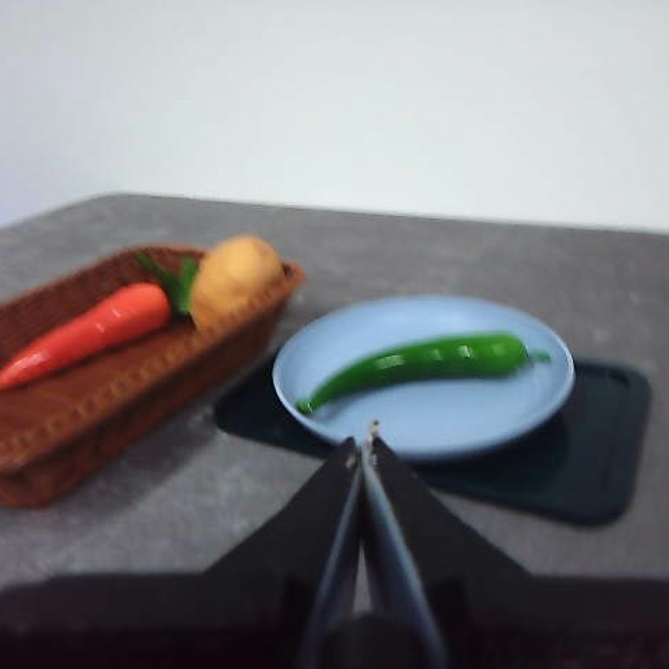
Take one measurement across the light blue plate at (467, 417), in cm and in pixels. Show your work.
Actual size ≈ 19.0 cm
Edge pixels: (273, 378), (573, 378)
Size in pixels = 573 - 273 = 300 px
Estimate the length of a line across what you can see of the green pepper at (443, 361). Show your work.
Actual size ≈ 14.2 cm
Edge pixels: (317, 386), (524, 346)
Size in pixels = sqrt((524 - 317)^2 + (386 - 346)^2) = 211 px
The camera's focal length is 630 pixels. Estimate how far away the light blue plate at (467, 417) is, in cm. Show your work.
Depth = focal length * actual size / size in pixels = 630 * 19.0 / 300 = 39.9 cm
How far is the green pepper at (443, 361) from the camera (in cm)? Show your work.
Depth = focal length * actual size / size in pixels = 630 * 14.2 / 211 = 42.4 cm
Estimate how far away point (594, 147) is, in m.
0.67
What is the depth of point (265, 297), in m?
0.46
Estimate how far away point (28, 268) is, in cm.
73.1
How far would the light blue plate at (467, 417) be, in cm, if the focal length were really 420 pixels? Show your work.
Depth = focal length * actual size / size in pixels = 420 * 19.0 / 300 = 26.6 cm
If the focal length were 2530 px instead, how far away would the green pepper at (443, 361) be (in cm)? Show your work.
Depth = focal length * actual size / size in pixels = 2530 * 14.2 / 211 = 170.3 cm
